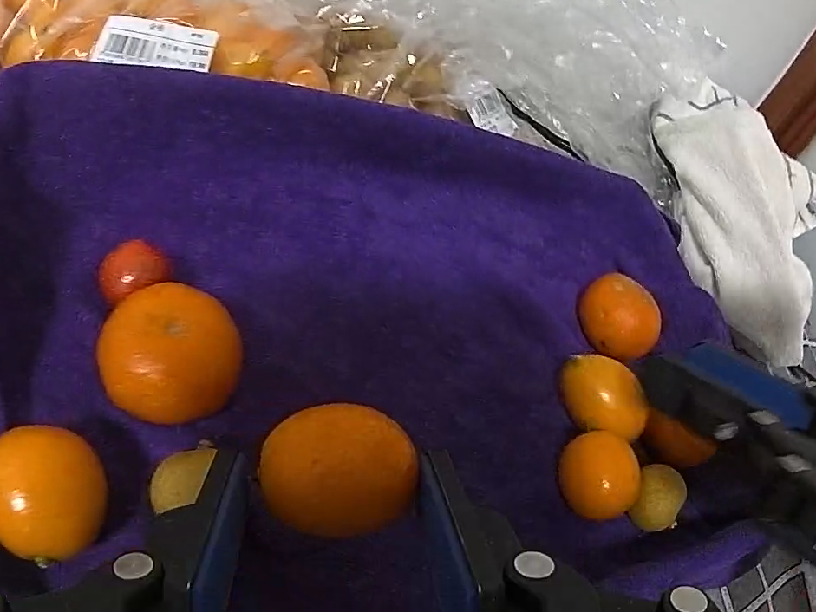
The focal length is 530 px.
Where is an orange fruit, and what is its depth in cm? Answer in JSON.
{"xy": [337, 468], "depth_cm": 11.1}
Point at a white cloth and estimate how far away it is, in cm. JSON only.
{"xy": [747, 198], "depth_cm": 26.8}
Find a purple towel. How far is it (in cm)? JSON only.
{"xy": [405, 264], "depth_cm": 21.4}
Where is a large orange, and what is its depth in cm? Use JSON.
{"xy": [43, 487], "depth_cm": 10.4}
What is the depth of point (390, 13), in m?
0.257
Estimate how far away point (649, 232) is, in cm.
26.0
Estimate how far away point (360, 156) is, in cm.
22.3
